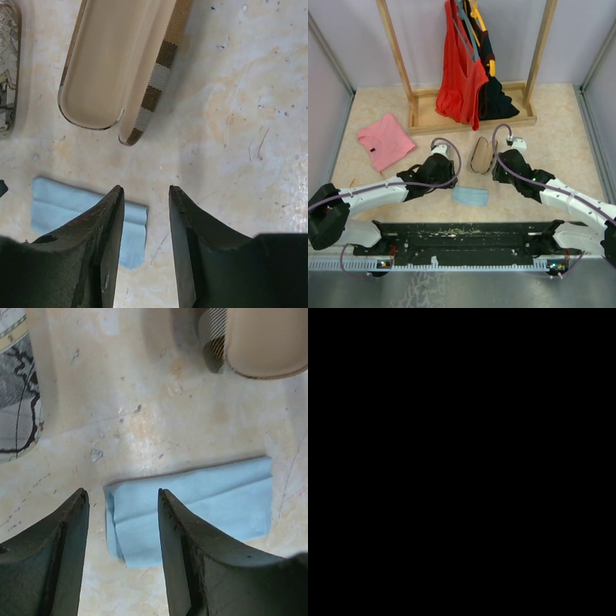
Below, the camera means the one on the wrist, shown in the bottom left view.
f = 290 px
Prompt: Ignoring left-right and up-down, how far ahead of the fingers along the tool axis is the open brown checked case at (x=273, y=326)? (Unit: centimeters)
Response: approx. 10.9 centimeters

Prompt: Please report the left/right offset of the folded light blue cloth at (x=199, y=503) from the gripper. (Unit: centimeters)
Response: right by 5.8 centimeters

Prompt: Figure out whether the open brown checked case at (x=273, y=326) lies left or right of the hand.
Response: right

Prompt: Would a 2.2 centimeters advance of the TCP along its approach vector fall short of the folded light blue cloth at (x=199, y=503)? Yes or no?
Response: yes

